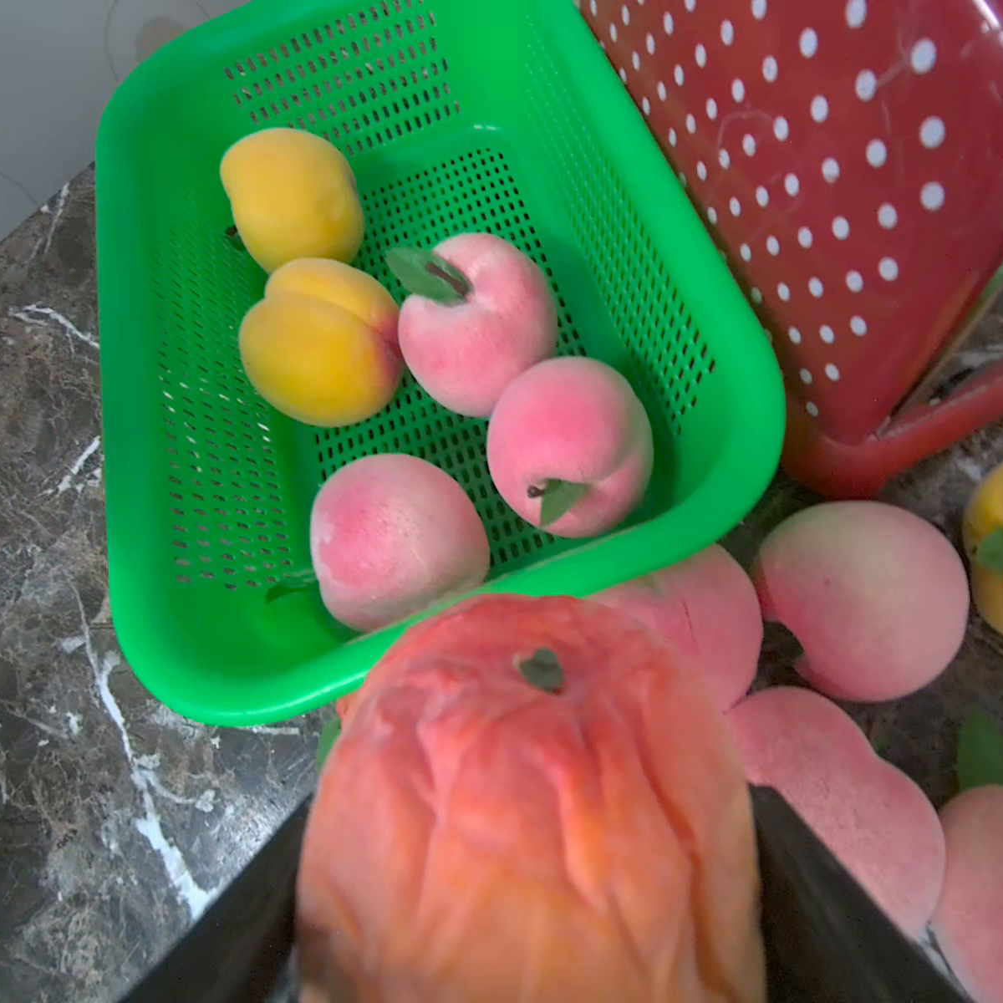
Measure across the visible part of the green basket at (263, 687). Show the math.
True size ≈ 26.2 cm
Edge pixels: (103, 428), (683, 191)
Size in the image = √((683 − 103)² + (428 − 191)²) = 627 px
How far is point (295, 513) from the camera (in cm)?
31.3
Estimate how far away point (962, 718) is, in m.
0.248
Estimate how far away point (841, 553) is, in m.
0.211
